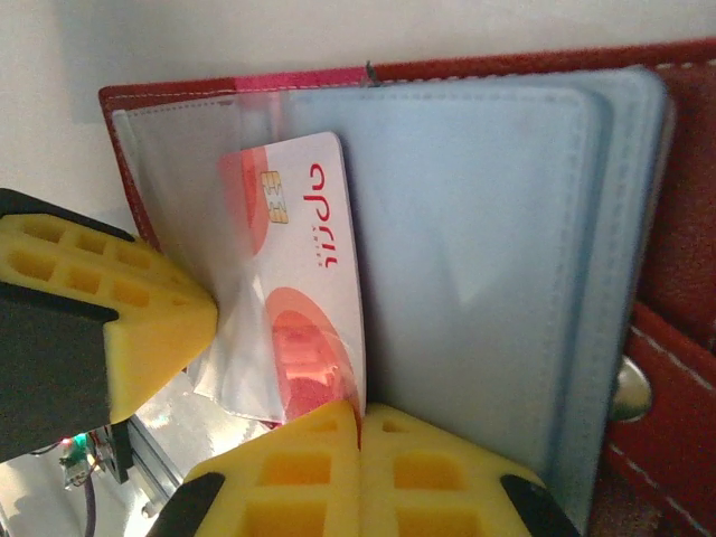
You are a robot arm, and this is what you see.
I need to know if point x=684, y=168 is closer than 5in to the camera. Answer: Yep.
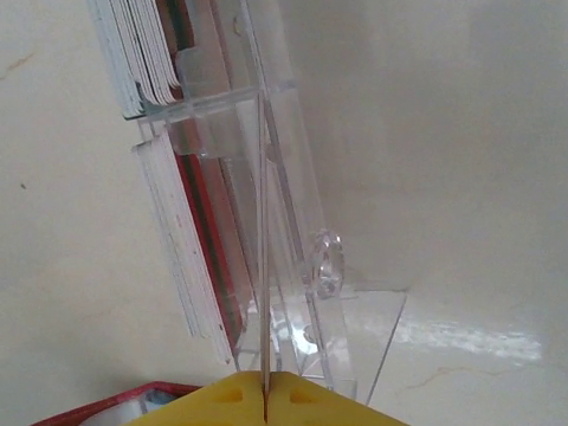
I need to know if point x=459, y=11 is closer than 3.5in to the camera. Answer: Nope.
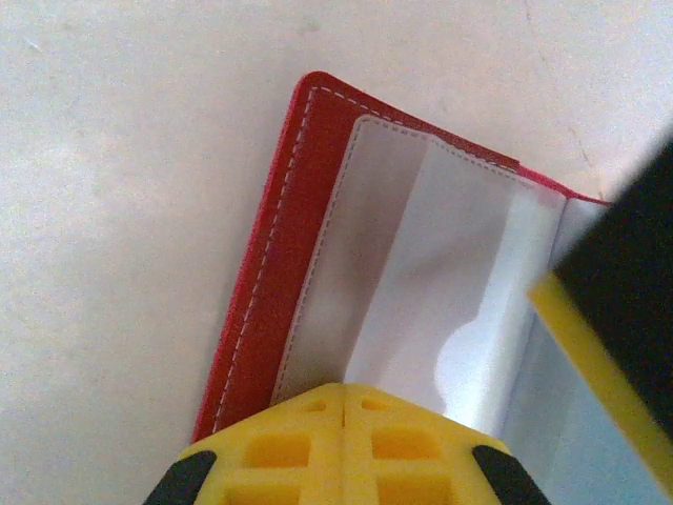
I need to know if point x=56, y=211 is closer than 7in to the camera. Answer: Yep.
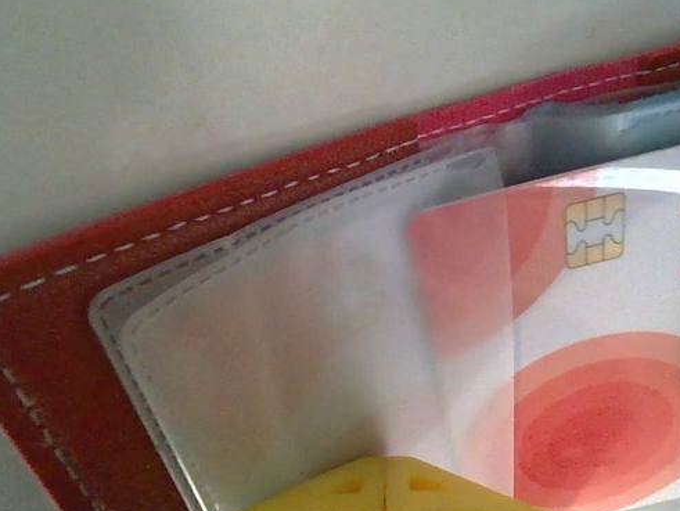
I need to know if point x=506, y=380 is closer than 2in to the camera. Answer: Nope.
